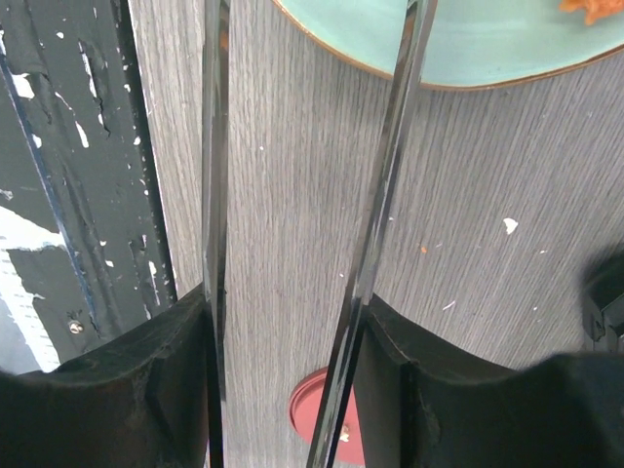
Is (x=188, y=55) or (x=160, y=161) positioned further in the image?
(x=160, y=161)

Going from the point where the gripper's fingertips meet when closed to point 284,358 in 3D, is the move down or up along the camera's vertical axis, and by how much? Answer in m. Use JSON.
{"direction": "down", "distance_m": 0.073}

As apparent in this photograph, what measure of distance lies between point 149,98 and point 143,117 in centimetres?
1.1

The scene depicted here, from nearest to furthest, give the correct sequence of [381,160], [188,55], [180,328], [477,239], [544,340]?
1. [180,328]
2. [188,55]
3. [381,160]
4. [477,239]
5. [544,340]

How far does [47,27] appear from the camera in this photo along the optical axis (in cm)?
18.3

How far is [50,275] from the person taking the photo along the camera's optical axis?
0.904 ft

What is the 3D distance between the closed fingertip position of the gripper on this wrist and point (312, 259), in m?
0.10

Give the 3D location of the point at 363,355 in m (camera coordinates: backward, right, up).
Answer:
(-0.104, 0.012, -0.030)

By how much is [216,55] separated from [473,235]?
0.525 feet

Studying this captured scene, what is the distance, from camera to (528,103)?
190 millimetres

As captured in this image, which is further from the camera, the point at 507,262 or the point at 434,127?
the point at 507,262

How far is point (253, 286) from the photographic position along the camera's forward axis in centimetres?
27.1

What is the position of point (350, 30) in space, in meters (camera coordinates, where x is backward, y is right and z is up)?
(-0.157, 0.014, 0.075)

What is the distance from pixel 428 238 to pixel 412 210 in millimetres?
21

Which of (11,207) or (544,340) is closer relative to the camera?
(11,207)

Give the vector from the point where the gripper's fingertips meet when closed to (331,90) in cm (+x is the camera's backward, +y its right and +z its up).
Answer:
(-4.4, 1.9, 8.5)

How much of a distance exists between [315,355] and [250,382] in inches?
2.63

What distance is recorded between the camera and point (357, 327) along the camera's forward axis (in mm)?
110

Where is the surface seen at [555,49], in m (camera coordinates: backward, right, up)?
(-0.156, 0.087, 0.067)

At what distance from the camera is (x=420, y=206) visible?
0.23 metres

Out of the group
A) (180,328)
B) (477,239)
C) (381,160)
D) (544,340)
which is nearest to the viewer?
(180,328)

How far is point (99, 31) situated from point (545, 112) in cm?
20.2

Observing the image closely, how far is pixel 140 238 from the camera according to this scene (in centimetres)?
25.3

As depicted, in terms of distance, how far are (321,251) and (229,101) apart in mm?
99

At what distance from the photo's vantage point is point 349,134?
0.20 meters

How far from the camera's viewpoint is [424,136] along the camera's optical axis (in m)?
0.20

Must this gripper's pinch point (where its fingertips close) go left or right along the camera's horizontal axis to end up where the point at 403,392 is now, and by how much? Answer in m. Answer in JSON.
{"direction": "right", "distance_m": 0.025}
